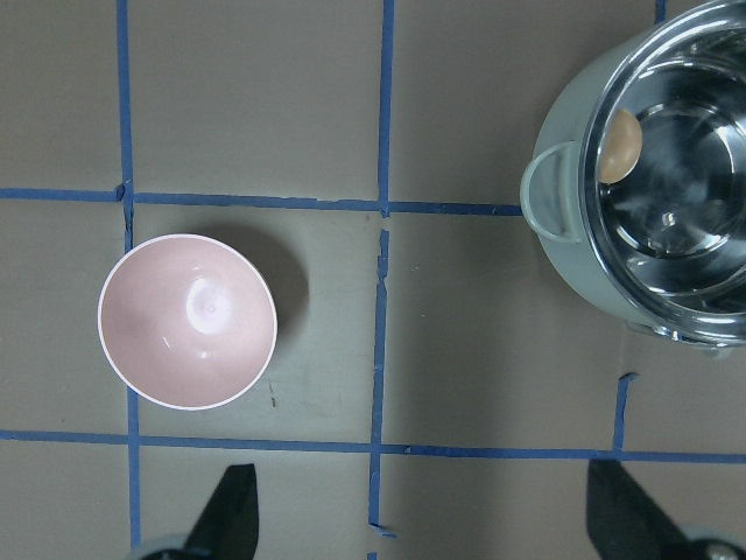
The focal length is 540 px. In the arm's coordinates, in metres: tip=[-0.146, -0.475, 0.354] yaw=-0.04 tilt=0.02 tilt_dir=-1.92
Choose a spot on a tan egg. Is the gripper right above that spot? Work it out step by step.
Tan egg: pixel (623, 145)
Spot straight below the gripper: (391, 297)
Offset right in the image ≈ 0.181 m
Offset up in the image ≈ 0.130 m
Image right, in the arm's axes = (cos(yaw), sin(yaw)) = (cos(-0.04), sin(-0.04)) = (0.999, -0.040)
Image up, in the arm's axes = (-sin(yaw), cos(yaw)) = (0.040, 0.999)
Move = offset right × image right + offset up × image up = 0.181 × (0.999, -0.040) + 0.130 × (0.040, 0.999) = (0.186, 0.123) m
New position = tip + move = (-0.146, -0.475) + (0.186, 0.123) = (0.040, -0.352) m
Distance to move = √(0.186² + 0.123²) = 0.223 m
Lined up (within 0.02 m)? 0.223 ≥ 0.02, so no
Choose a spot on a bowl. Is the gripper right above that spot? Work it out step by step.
Bowl: pixel (188, 315)
Spot straight below the gripper: (391, 297)
Offset right in the image ≈ -0.192 m
Offset up in the image ≈ -0.015 m
Image right, in the arm's axes = (cos(yaw), sin(yaw)) = (cos(-0.04), sin(-0.04)) = (0.999, -0.040)
Image up, in the arm's axes = (-sin(yaw), cos(yaw)) = (0.040, 0.999)
Move = offset right × image right + offset up × image up = -0.192 × (0.999, -0.040) + (-0.015) × (0.040, 0.999) = (-0.192, -0.007) m
New position = tip + move = (-0.146, -0.475) + (-0.192, -0.007) = (-0.338, -0.482) m
Distance to move = √((-0.192)² + (-0.007)²) = 0.192 m
Lined up (within 0.02 m)? 0.192 ≥ 0.02, so no
